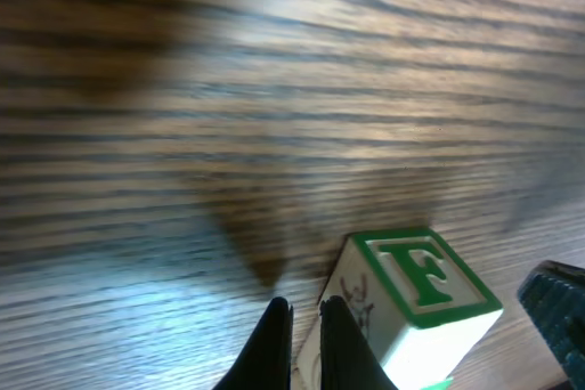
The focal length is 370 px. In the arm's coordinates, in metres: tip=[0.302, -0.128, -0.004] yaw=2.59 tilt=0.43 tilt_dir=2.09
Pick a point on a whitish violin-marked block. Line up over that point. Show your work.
Whitish violin-marked block: at (425, 306)
Going straight down, the gripper lands at: (287, 291)
Gap right in the image ≈ 0.024 m
Gap up in the image ≈ 0.014 m (measured in the arm's xy plane; from this camera angle, the point appears below the landing spot)
Image right, in the arm's axes = (cos(yaw), sin(yaw)) = (cos(2.59), sin(2.59)) = (-0.852, 0.524)
Image up, in the arm's axes = (-sin(yaw), cos(yaw)) = (-0.524, -0.852)
Move = gap right × image right + gap up × image up = 0.024 × (-0.852, 0.524) + 0.014 × (-0.524, -0.852) = (-0.028, 0.001) m
Goal = tip + move = (0.302, -0.128) + (-0.028, 0.001) = (0.274, -0.127) m
Length of the move = √((-0.028)² + 0.001²) = 0.028 m
Already lined up (within 0.02 m)? 0.028 ≥ 0.02, so no
